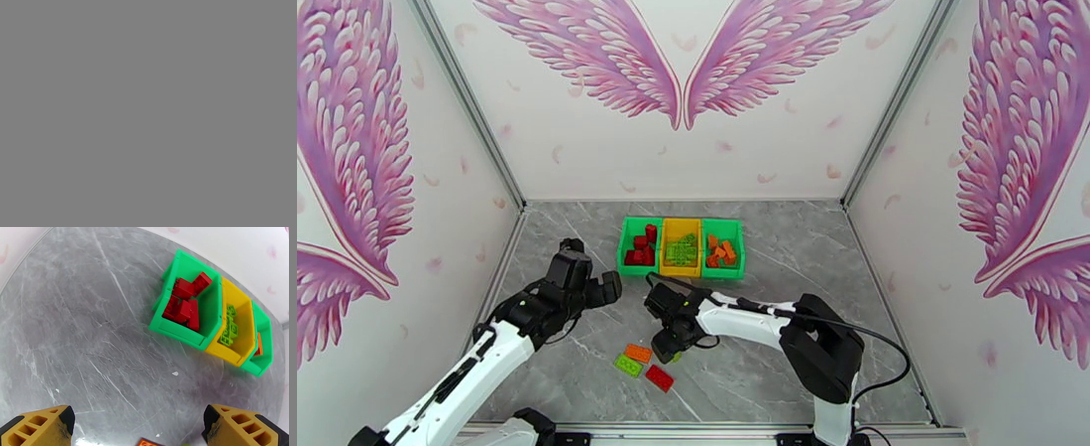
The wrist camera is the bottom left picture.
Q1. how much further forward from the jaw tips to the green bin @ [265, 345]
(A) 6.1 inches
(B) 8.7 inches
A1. (B)

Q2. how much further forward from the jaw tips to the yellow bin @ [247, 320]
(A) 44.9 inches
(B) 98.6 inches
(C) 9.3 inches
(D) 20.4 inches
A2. (C)

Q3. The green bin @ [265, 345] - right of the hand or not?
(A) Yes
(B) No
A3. (A)

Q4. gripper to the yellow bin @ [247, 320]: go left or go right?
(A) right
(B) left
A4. (A)

